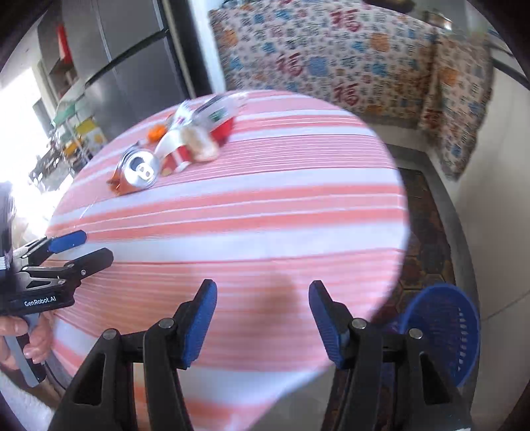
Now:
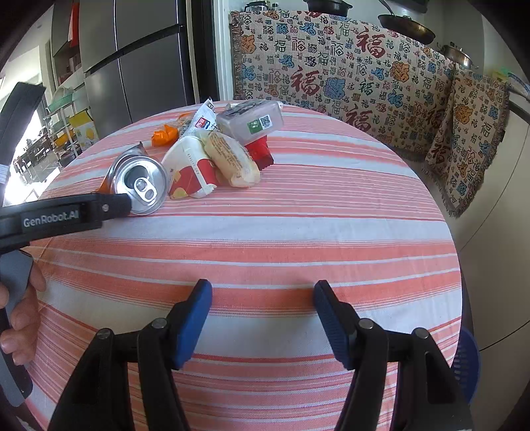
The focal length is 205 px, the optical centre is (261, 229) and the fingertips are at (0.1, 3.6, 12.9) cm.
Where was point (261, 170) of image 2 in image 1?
[221, 147]
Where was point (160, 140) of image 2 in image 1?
[154, 136]
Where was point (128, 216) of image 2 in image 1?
[132, 192]
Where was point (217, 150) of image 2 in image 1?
[190, 138]
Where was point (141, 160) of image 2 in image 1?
[140, 153]
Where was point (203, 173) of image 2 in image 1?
[181, 155]
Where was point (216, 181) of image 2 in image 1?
[191, 159]
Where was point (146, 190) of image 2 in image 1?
[145, 172]
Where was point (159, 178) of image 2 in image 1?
[154, 163]
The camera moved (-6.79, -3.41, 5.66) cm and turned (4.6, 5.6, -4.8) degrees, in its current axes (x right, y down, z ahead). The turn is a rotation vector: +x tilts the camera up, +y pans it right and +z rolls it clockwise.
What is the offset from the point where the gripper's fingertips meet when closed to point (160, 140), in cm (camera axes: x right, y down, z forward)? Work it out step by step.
In image 1: (154, 136)
Lens distortion: too large to triangulate
Estimated depth ≈ 22.0 cm
Right of the camera ≈ -13.0 cm
Down from the camera ≈ -11.4 cm
Offset = (right, down, depth) - fingertips = (-13.0, -11.4, 22.0) - (0.1, 3.6, 12.9) = (-13.1, -15.0, 9.1) cm
If I closed now, would that point be between the fingertips? no
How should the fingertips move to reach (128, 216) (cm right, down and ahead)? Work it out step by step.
In image 1: (132, 192)
Lens distortion: too large to triangulate
Estimated depth ≈ 16.2 cm
Right of the camera ≈ -12.5 cm
Down from the camera ≈ -1.2 cm
Offset = (right, down, depth) - fingertips = (-12.5, -1.2, 16.2) - (0.1, 3.6, 12.9) = (-12.6, -4.8, 3.3) cm
If I closed now, would that point be between the fingertips? no
